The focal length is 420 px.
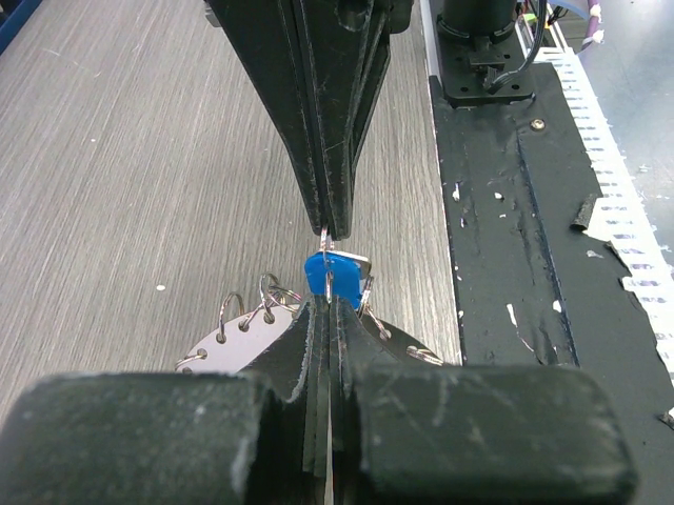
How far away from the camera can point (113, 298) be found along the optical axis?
271 millimetres

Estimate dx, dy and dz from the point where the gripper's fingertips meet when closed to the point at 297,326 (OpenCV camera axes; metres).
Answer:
(-0.007, 0.001, -0.039)

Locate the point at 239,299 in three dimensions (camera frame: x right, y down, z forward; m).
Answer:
(-0.062, 0.028, 0.259)

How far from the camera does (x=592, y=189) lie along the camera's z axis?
279mm

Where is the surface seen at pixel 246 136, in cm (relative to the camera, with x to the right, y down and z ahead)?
(-7.5, -9.7, 33.9)

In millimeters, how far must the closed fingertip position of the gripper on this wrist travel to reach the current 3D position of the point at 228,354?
46

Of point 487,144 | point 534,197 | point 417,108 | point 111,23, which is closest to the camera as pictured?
point 534,197

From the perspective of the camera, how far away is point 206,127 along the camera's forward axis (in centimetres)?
34.8

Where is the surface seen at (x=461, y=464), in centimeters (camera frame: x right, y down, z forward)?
(0.9, 1.5, 3.0)

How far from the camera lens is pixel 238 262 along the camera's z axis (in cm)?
27.7

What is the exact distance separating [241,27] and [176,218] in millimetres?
218

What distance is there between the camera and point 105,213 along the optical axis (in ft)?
1.014

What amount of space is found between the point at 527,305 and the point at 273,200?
0.183 m

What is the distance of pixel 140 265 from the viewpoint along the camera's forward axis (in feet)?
0.926

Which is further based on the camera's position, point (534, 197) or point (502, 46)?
point (502, 46)

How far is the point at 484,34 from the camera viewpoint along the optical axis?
0.352 m

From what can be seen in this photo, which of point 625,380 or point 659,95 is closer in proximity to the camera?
point 625,380

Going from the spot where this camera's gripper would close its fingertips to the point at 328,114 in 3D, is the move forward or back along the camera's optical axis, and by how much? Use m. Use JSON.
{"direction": "back", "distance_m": 0.028}

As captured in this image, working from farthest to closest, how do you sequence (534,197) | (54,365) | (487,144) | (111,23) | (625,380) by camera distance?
(111,23) → (487,144) → (534,197) → (54,365) → (625,380)

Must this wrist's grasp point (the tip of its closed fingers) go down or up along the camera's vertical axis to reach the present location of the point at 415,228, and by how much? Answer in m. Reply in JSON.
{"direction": "up", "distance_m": 0.036}

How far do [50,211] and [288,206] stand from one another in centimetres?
18.6

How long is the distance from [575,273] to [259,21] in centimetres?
23.0

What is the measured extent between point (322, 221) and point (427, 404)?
0.392 feet

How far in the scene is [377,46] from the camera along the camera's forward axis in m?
0.153

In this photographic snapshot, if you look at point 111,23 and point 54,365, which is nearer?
point 54,365

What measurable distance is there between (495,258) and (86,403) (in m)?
0.259

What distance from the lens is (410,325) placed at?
24.4 centimetres
